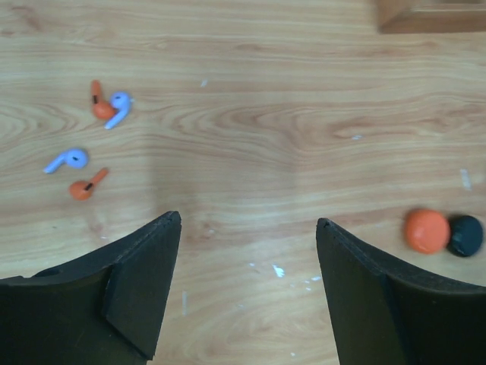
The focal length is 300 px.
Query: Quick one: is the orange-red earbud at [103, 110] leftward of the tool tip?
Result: Yes.
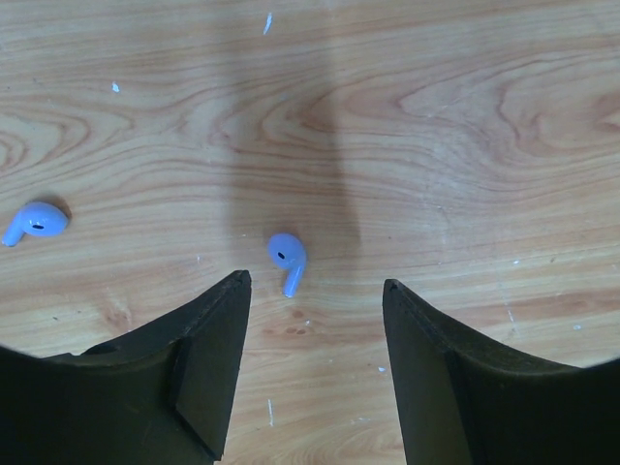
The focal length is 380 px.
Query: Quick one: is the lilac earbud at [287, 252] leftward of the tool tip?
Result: Yes.
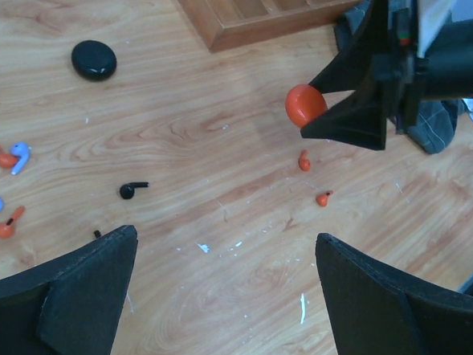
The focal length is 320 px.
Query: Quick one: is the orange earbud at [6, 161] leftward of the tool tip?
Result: Yes.
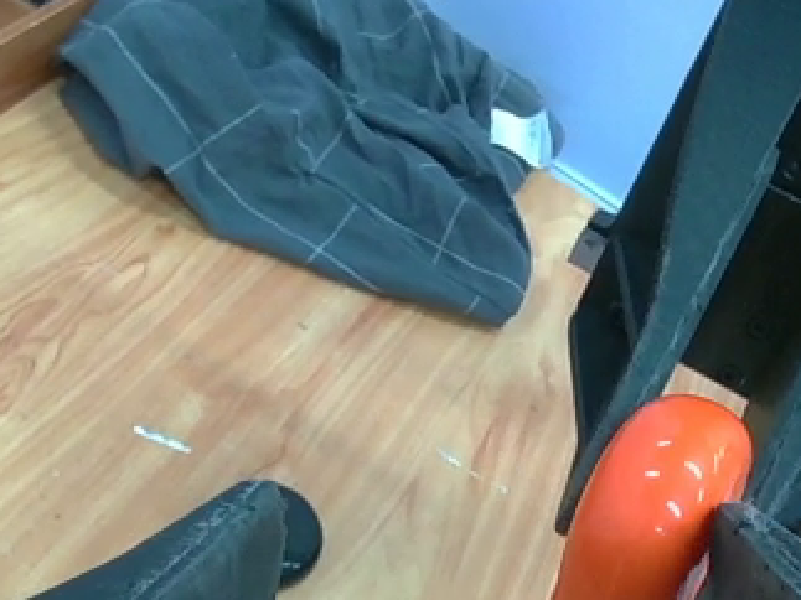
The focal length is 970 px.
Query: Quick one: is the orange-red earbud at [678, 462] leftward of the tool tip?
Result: No.
